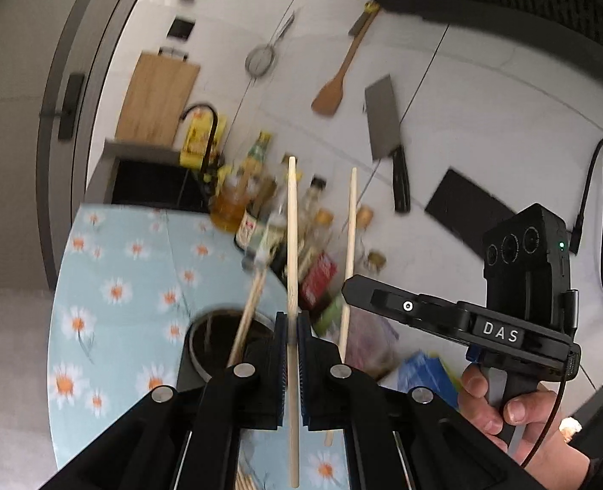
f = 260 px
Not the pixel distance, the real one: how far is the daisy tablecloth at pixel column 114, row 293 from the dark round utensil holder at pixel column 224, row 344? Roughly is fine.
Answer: 26cm
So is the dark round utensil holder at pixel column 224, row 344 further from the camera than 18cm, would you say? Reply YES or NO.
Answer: YES
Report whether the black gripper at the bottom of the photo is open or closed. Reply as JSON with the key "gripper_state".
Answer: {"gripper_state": "closed"}
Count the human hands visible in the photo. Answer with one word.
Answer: One
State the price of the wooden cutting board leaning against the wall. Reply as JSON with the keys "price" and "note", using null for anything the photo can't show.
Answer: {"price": null, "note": "The price of the cutting board can't be told from the photo."}
